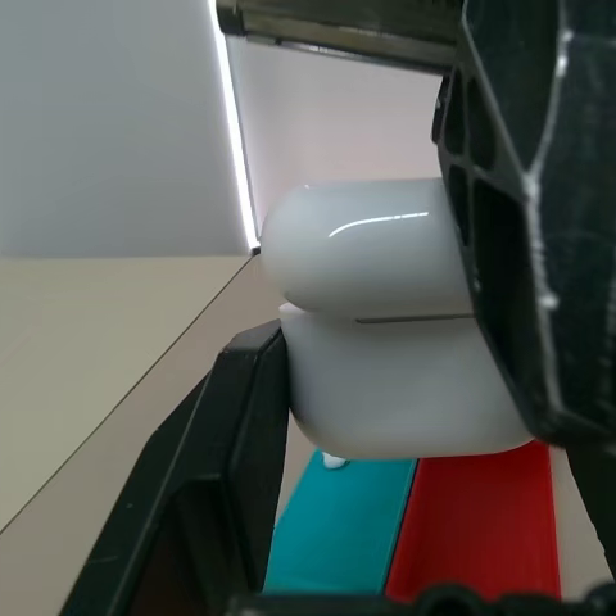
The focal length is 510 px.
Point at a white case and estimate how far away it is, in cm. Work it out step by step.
Position in the image: (384, 340)
Edge pixels: (360, 182), (420, 458)
Apparent size = √((420 − 360)² + (458 − 182)²) = 282 px
Real size ≈ 4.8 cm
Depth = focal length × real size ÷ apparent size = 510 × 4.8 ÷ 282 = 8.7 cm
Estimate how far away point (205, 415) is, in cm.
6.7
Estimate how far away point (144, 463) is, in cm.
6.2
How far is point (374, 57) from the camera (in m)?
0.092
